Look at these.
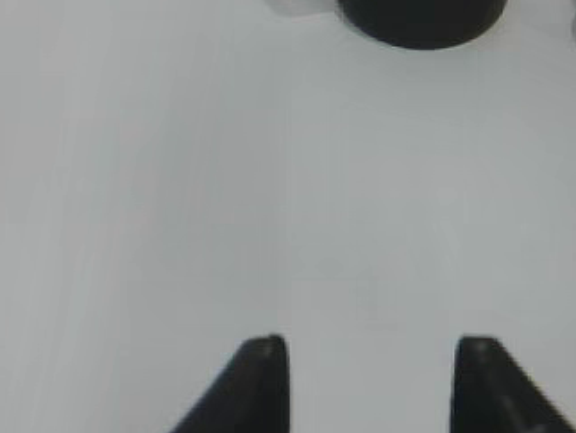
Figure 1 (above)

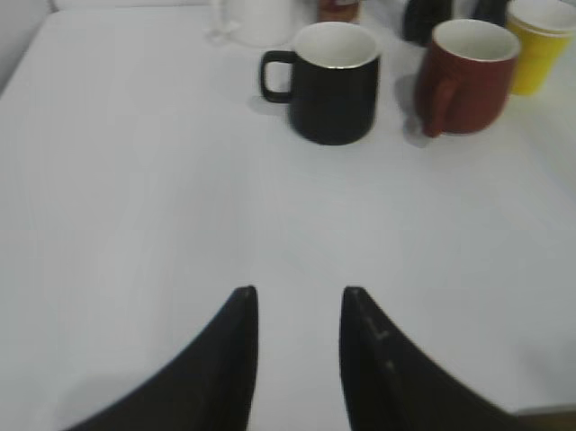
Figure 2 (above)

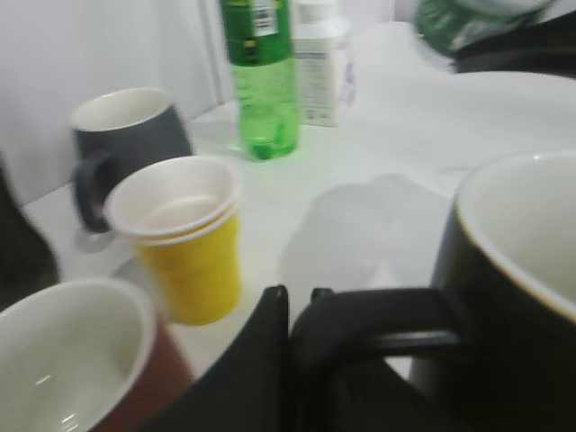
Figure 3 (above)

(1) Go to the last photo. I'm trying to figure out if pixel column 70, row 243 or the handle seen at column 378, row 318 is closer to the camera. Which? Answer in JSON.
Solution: {"result": "handle seen at column 378, row 318"}
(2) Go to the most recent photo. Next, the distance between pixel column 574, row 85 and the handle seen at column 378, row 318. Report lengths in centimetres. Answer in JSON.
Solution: {"result_cm": 52.2}
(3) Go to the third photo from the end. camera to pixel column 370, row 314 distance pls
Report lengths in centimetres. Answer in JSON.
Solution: {"result_cm": 33.4}
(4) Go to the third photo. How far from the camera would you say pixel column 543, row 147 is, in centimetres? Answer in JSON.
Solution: {"result_cm": 39.4}
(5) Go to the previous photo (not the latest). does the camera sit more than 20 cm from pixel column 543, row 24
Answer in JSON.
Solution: {"result": true}
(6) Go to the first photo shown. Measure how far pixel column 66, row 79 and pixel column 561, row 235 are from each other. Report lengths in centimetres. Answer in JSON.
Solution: {"result_cm": 24.0}
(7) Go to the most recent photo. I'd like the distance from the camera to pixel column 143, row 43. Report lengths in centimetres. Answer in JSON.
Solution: {"result_cm": 45.5}
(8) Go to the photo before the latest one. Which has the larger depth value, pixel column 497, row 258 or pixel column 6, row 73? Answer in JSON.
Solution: {"result": "pixel column 6, row 73"}
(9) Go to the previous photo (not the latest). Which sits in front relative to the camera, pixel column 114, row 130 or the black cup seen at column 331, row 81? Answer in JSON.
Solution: {"result": "black cup seen at column 331, row 81"}
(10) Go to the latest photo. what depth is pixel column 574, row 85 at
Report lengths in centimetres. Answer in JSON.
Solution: {"result_cm": 48.1}
